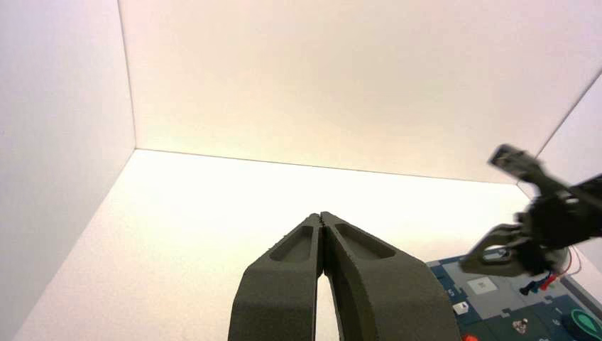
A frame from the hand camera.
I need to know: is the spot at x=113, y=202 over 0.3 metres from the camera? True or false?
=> true
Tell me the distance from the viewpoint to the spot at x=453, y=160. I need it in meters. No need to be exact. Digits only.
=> 0.87
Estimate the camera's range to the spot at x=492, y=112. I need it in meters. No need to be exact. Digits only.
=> 0.78
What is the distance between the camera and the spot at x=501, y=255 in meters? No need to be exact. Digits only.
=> 0.40
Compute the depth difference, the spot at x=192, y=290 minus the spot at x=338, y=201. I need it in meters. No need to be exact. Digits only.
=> -0.24
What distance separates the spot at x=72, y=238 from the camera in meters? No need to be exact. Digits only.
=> 0.52
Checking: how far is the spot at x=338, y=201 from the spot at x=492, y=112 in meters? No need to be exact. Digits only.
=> 0.46
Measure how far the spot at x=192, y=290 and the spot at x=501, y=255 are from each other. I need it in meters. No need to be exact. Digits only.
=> 0.46
